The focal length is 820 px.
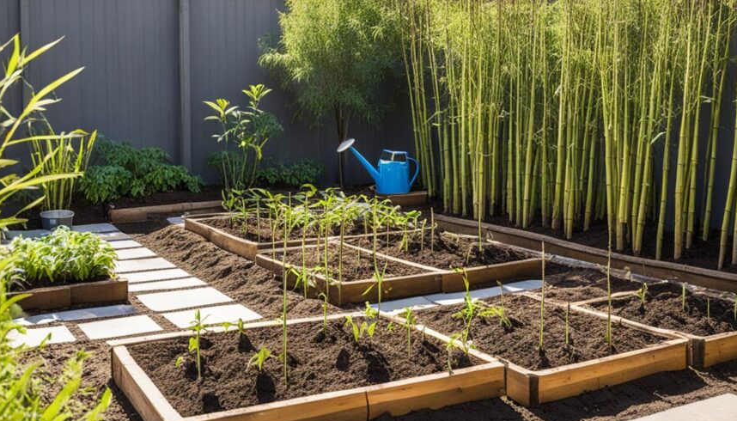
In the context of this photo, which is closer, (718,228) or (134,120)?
(718,228)

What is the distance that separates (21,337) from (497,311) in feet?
6.93

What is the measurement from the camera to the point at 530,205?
237 inches

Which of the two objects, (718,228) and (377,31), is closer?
(718,228)

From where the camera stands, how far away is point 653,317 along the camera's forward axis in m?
3.72

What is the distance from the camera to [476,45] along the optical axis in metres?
6.13

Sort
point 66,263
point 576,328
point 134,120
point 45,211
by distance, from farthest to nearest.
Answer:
point 134,120
point 45,211
point 66,263
point 576,328

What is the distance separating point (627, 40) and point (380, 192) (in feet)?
9.48

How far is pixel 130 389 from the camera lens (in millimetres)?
2877

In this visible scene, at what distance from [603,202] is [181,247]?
2964mm

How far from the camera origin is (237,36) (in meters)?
8.03

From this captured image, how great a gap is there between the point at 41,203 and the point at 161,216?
0.96 metres

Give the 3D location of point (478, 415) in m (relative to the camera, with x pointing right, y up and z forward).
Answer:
(0.38, -0.71, 2.86)

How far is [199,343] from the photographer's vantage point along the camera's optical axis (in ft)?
10.3

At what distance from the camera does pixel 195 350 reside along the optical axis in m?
3.02

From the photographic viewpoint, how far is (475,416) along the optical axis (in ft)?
9.36

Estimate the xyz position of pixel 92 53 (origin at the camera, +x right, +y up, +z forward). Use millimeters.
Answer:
(-2498, 1418, 7429)

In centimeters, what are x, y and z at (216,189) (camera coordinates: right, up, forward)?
(-144, 20, 778)

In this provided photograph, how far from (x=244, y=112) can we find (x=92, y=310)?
12.8 feet

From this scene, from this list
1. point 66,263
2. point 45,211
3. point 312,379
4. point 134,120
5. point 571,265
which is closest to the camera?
point 312,379

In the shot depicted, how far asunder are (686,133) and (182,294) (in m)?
3.03

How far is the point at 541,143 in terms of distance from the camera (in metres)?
5.82

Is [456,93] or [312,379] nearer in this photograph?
[312,379]
